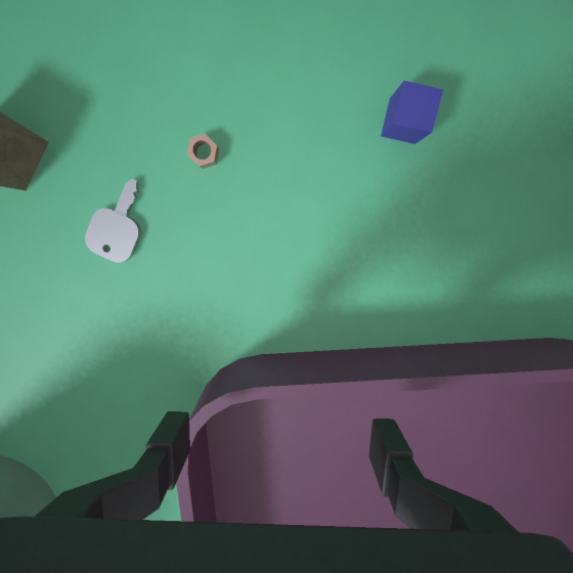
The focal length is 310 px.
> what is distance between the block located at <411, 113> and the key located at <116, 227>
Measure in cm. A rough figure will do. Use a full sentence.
A string stretched from the block located at <411, 113> to the key located at <116, 227> would measure 15 centimetres.
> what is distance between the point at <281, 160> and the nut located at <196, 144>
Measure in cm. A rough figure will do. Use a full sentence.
A string stretched from the point at <281, 160> to the nut located at <196, 144> would measure 4 centimetres.
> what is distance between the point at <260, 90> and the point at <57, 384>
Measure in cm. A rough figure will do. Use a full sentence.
A string stretched from the point at <260, 90> to the point at <57, 384> would measure 19 centimetres.
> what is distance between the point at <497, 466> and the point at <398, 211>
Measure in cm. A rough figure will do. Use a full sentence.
A string stretched from the point at <497, 466> to the point at <398, 211> would measure 16 centimetres.
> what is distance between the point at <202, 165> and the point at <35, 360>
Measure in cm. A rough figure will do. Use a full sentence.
A string stretched from the point at <202, 165> to the point at <35, 360> would measure 14 centimetres.
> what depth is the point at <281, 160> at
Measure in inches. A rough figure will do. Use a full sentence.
The point at <281, 160> lies at roughly 6 inches from the camera.
